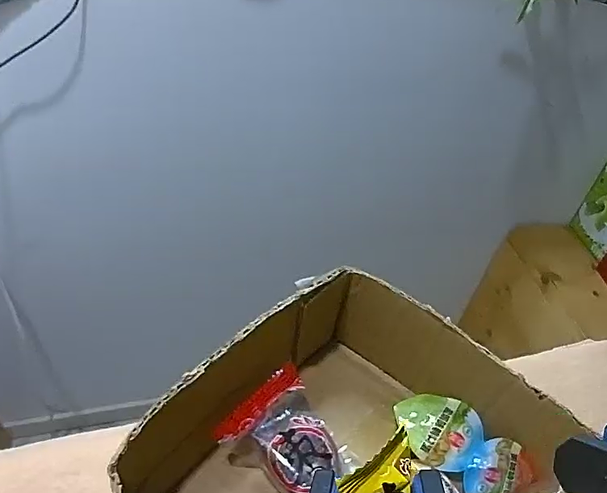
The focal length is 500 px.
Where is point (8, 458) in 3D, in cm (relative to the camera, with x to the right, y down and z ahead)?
(-16.9, 10.4, 22.2)

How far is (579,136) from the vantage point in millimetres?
706

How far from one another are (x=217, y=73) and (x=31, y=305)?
1.409 feet

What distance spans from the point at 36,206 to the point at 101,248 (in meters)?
0.113

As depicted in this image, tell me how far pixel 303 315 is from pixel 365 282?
0.123 ft

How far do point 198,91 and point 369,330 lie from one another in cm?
37.6

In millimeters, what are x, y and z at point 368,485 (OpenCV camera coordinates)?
(14, 56, 106)

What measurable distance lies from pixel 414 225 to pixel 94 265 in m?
0.482

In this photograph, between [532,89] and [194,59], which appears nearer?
[194,59]

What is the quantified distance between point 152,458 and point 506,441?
0.176 m

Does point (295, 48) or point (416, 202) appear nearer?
point (295, 48)

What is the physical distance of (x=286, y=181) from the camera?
2.138ft

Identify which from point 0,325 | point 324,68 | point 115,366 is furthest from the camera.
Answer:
point 115,366

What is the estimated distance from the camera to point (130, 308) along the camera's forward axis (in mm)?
729

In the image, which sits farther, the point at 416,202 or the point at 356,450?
the point at 416,202

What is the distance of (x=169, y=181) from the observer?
603mm

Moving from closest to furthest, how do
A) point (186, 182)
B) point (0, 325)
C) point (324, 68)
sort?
point (324, 68)
point (186, 182)
point (0, 325)

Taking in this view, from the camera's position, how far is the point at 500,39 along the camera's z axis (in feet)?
1.837

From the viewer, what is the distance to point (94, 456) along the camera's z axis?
0.229 metres

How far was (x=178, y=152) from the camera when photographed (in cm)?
57.8

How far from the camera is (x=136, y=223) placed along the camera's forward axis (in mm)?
630

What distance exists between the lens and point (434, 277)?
2.895 feet

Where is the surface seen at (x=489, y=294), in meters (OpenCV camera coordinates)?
(0.354, 0.084, 0.900)
